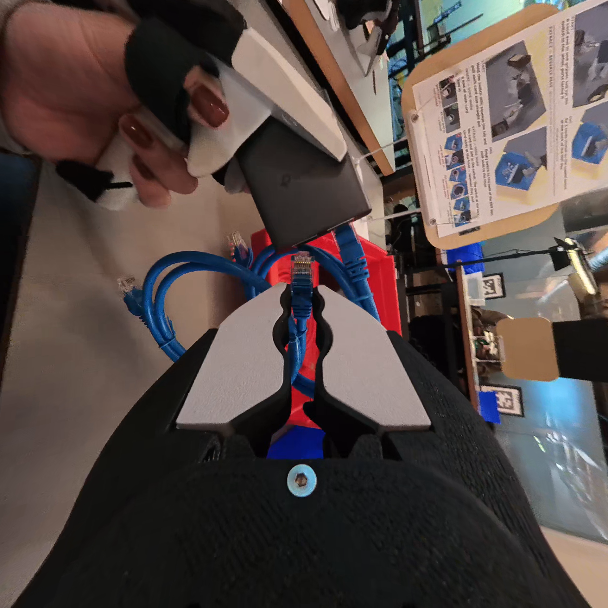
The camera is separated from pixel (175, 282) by 23.8cm.
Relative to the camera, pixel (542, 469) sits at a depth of 291.1cm.
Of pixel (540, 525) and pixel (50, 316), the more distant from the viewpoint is pixel (540, 525).
